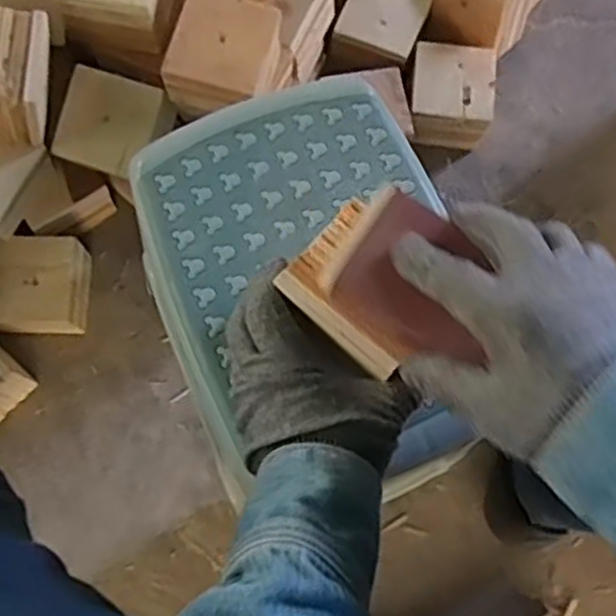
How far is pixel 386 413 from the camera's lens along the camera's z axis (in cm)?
45.6

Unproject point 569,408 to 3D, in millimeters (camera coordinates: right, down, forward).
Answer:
(123, 47, 361)

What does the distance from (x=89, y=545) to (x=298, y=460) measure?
18.21 inches

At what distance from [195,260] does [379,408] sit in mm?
192

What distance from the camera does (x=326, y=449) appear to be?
43.4 centimetres

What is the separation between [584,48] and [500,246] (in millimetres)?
692

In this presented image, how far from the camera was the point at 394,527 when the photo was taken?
31.94 inches

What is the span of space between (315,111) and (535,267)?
27.3cm

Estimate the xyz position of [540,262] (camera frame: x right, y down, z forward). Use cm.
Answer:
(11.9, -2.3, 39.1)

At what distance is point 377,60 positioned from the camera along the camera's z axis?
900 millimetres

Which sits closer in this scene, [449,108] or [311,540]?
[311,540]

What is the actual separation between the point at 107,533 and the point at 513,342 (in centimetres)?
58.1

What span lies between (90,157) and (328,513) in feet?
1.631

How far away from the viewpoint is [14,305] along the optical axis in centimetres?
80.0

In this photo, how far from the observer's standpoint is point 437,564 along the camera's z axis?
800 mm

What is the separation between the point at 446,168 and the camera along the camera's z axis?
94.7 centimetres

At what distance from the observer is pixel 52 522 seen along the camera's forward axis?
80.3 cm

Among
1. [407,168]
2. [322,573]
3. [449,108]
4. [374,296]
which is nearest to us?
[322,573]

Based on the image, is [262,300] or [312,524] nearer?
[312,524]

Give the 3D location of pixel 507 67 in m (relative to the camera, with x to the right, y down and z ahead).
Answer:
(0.255, -0.308, 0.963)

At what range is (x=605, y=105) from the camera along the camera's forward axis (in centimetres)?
94.7

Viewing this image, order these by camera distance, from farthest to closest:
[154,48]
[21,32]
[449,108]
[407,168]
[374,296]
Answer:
[449,108]
[154,48]
[21,32]
[407,168]
[374,296]
